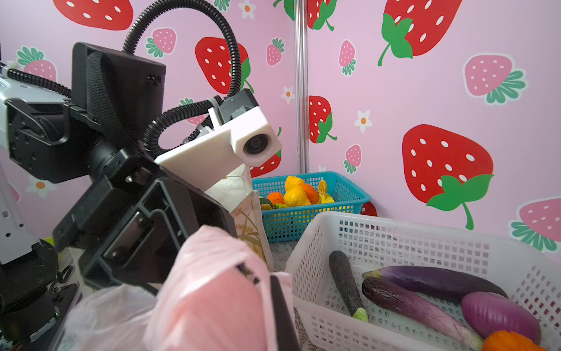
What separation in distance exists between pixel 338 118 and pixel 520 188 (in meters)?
0.449

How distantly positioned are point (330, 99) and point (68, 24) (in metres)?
0.768

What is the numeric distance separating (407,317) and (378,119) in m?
0.434

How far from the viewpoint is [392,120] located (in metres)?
0.574

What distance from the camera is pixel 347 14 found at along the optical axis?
24.74 inches

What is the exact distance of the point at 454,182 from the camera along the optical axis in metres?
0.477

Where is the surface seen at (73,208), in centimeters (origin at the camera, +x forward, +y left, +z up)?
(11.7, 11.9, -1.8)

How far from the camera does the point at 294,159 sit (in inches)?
36.10

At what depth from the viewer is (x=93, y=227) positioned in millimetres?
117

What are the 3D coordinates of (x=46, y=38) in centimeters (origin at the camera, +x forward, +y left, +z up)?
(49.1, 59.0, 32.2)

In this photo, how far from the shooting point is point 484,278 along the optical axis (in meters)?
0.404

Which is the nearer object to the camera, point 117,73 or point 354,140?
point 117,73

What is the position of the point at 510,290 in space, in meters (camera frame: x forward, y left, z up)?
(0.376, -0.366, -0.172)

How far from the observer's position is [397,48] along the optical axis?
0.528m

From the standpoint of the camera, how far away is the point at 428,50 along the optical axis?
47.3cm

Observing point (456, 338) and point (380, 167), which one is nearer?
point (456, 338)

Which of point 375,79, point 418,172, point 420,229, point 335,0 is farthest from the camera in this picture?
point 335,0

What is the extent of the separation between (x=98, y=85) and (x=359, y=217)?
0.473 m

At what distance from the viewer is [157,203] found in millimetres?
119

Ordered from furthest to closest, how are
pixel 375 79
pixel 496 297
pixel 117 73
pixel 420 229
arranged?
pixel 375 79 → pixel 420 229 → pixel 496 297 → pixel 117 73

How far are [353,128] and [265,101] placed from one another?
0.332 meters

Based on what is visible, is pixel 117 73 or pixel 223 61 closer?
pixel 117 73

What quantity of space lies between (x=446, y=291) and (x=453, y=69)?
38.8cm
